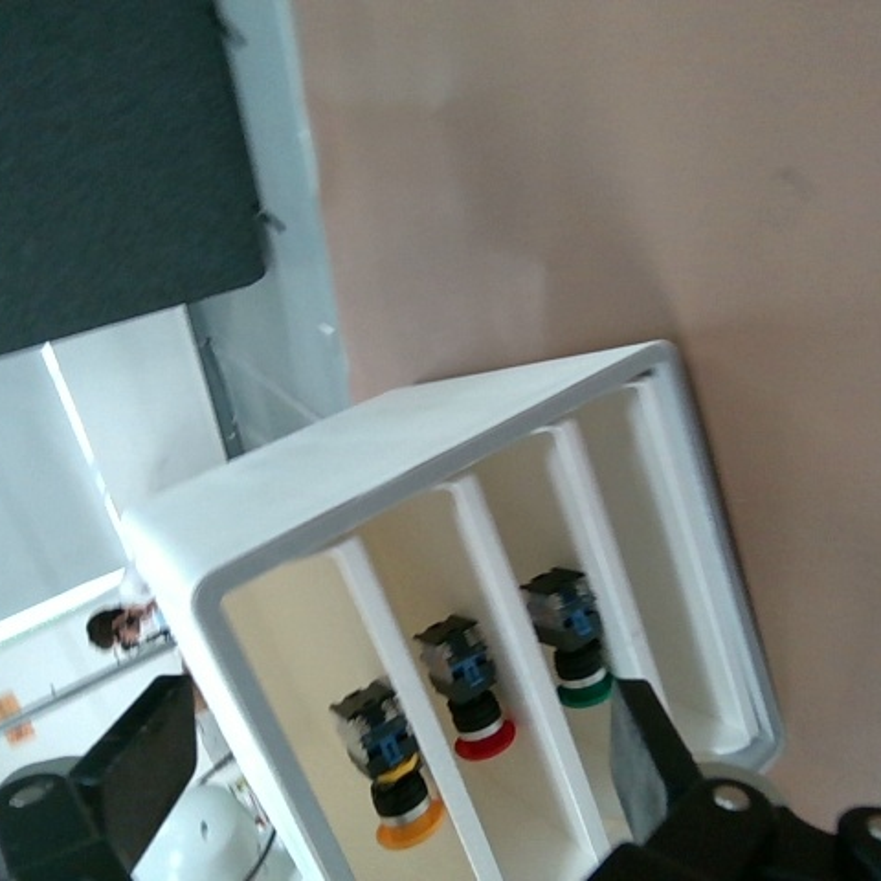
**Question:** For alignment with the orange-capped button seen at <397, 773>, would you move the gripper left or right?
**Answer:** left

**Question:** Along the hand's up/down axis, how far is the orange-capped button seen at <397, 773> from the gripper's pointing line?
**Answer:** down 0.120 m

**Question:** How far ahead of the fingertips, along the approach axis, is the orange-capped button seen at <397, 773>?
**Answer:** 0.185 m

